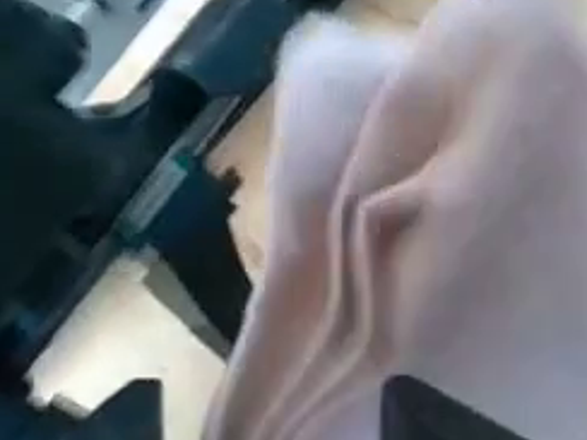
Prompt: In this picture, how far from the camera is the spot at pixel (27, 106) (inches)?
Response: The depth of the spot at pixel (27, 106) is 5.1 in.

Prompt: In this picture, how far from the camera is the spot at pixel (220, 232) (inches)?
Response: The depth of the spot at pixel (220, 232) is 7.7 in.

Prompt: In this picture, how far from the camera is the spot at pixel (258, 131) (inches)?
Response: The depth of the spot at pixel (258, 131) is 13.4 in.

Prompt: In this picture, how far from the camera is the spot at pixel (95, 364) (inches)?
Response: The depth of the spot at pixel (95, 364) is 13.0 in.

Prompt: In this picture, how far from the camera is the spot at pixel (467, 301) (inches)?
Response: The depth of the spot at pixel (467, 301) is 7.3 in.

